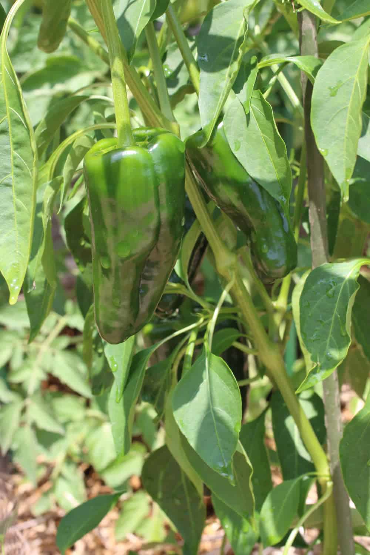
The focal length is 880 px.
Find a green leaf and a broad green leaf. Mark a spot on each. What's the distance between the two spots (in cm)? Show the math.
Green leaf: at (328, 316), depth ≈ 47.8 cm
Broad green leaf: at (209, 410), depth ≈ 49.5 cm
Gap in the image plane ≈ 8.3 cm
Depth gap = 49.5 − 47.8 = 1.7 cm
Total distance = √(gap in the image plane² + depth gap²) = √(8.3² + 1.7²) = 8.5 cm
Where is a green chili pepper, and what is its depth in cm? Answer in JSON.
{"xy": [134, 226], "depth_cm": 44.4}
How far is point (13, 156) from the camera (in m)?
0.425
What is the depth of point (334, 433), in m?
0.562
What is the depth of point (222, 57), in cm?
45.6
